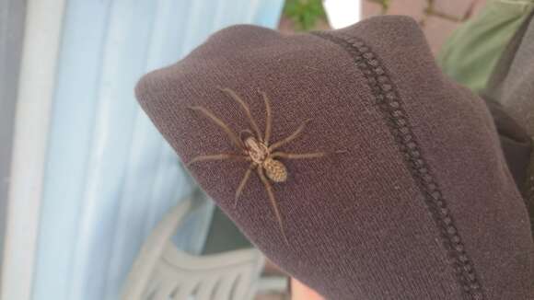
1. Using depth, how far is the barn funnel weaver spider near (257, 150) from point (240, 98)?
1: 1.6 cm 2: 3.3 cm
1
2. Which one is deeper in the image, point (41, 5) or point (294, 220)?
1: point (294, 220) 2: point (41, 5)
2
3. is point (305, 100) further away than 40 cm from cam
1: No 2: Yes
1
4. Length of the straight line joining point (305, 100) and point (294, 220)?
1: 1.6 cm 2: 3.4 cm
2
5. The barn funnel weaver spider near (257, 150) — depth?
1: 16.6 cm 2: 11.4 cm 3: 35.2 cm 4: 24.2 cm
1
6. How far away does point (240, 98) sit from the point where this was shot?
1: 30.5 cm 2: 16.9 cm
2
